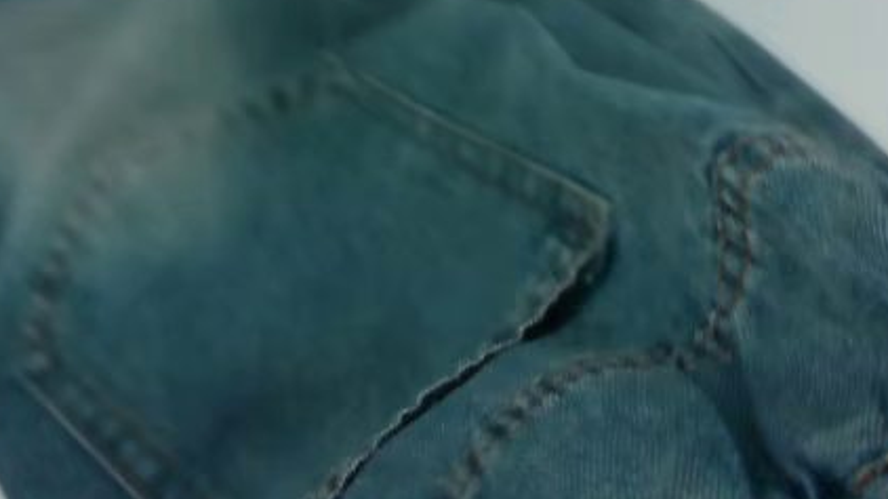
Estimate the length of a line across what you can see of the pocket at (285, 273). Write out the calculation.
Actual span ~ 12.9 cm
Opposite edges: (107, 467), (434, 113)
Span in the image = sqrt((434 - 107)**2 + (467 - 113)**2) = 482 px
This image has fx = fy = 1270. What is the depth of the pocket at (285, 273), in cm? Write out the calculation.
Distance = focal length * actual span / span in the image = 1270 * 12.9 / 482 = 34.0 cm
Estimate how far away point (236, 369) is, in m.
0.331
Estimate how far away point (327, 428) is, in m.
0.315
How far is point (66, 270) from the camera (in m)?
0.358
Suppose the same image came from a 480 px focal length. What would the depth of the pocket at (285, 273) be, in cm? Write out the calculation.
Distance = focal length * actual span / span in the image = 480 * 12.9 / 482 = 12.8 cm
